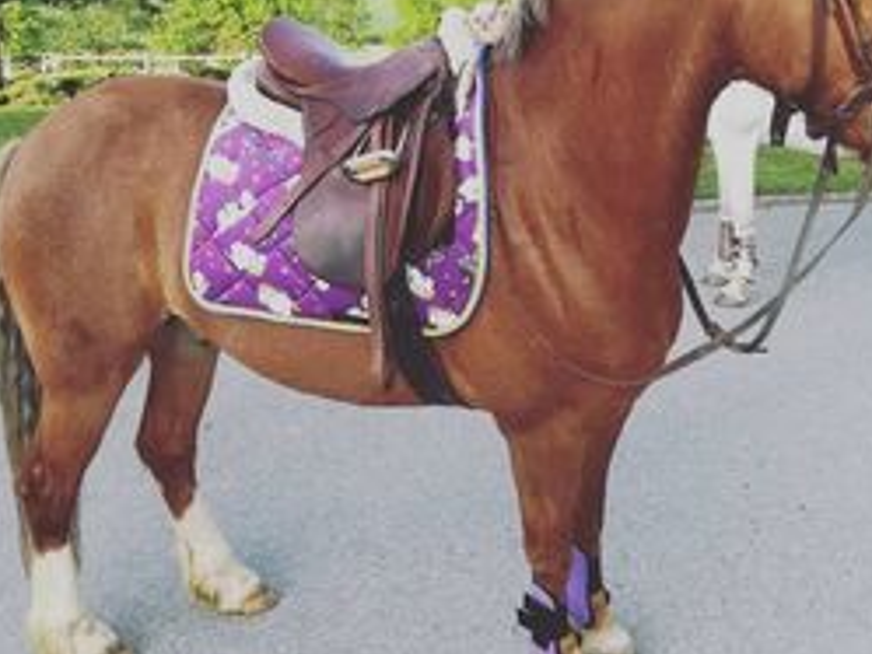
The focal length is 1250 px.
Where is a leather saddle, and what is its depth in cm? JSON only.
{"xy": [365, 173], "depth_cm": 264.8}
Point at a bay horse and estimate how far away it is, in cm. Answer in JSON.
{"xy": [558, 222], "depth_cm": 269.8}
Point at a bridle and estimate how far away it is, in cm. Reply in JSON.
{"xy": [821, 127], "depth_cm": 251.1}
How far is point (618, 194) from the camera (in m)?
2.63
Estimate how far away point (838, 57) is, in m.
2.37
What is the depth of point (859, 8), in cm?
233.1
